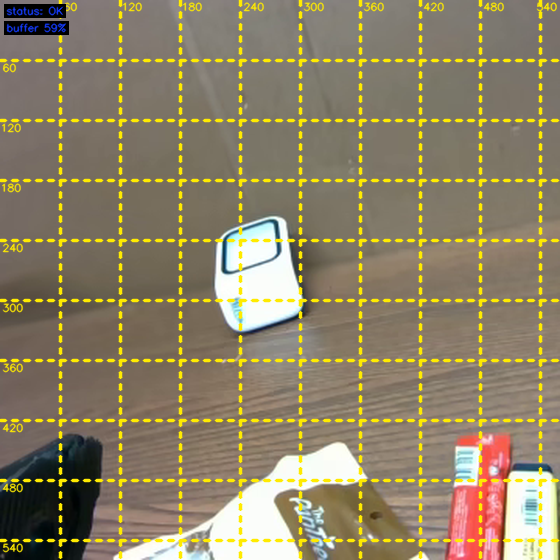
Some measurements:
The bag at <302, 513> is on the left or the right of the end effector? left
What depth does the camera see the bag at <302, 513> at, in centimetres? 29
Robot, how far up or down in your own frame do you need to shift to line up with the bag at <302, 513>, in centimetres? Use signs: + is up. -17
